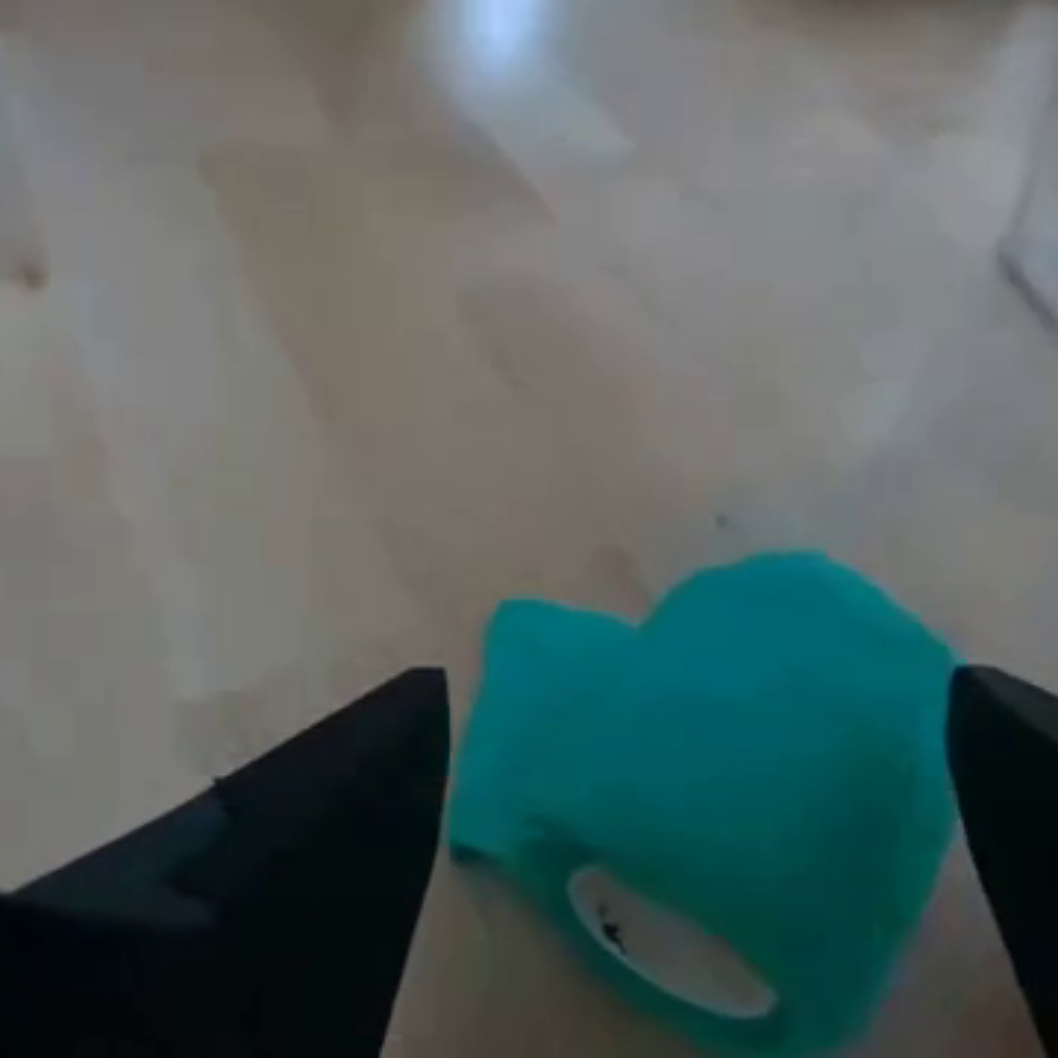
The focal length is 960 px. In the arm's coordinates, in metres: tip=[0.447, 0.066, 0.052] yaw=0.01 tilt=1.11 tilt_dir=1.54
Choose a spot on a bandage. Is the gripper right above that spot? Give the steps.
Bandage: at (712, 771)
Spot straight below the gripper: (663, 789)
Gap right in the image ≈ 0.007 m
Gap up in the image ≈ 0.002 m
Image right, in the arm's axes = (cos(yaw), sin(yaw)) = (cos(0.01), sin(0.01)) = (1.000, 0.010)
Image up, in the arm's axes = (-sin(yaw), cos(yaw)) = (-0.010, 1.000)
Move = gap right * image right + gap up * image up = 0.007 * (1.000, 0.010) + 0.002 * (-0.010, 1.000) = (0.007, 0.002) m
Target = tip + move = (0.447, 0.066) + (0.007, 0.002) = (0.454, 0.068) m
Distance to move = sqrt(0.007^2 + 0.002^2) = 0.007 m
Lined up (within 0.02 m)? 0.007 < 0.02, so yes
